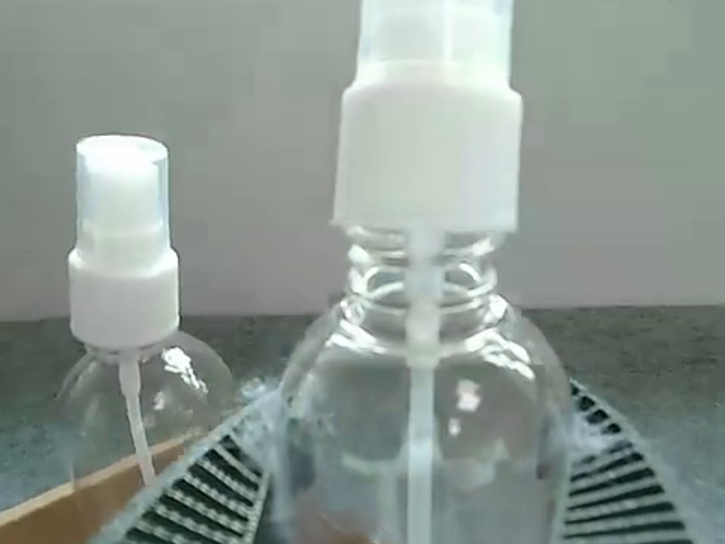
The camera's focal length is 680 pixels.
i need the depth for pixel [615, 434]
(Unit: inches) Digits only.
4.0

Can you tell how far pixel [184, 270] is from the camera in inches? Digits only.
15.8

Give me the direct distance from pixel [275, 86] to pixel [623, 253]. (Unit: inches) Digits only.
8.2

